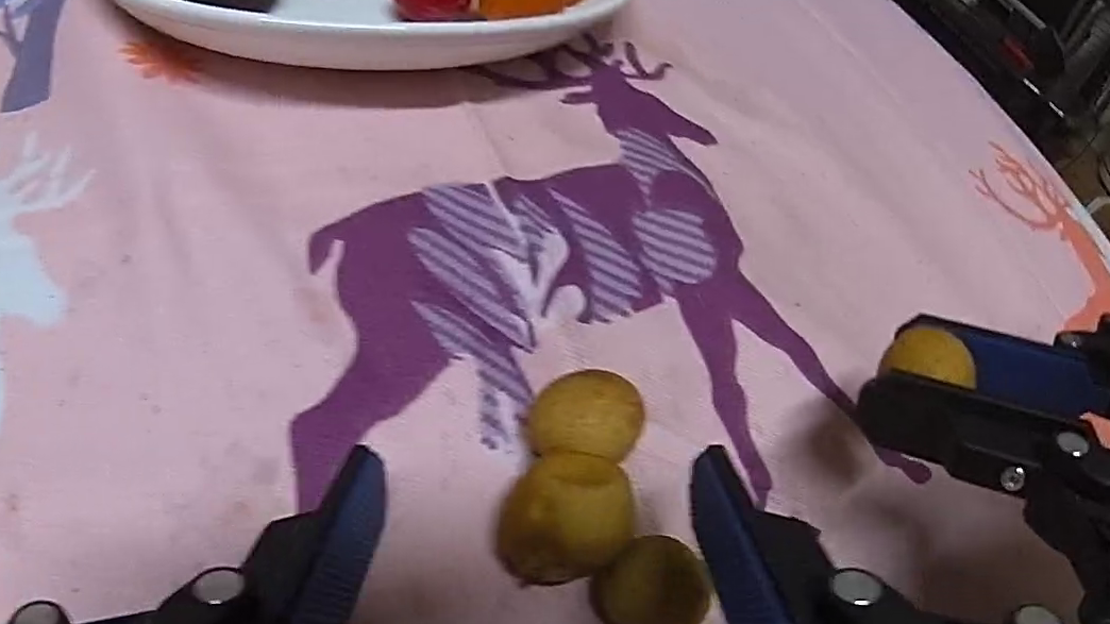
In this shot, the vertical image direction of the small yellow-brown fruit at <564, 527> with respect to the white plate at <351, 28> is down.
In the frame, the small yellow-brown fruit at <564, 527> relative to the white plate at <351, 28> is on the right.
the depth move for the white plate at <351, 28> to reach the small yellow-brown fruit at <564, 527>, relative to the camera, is closer
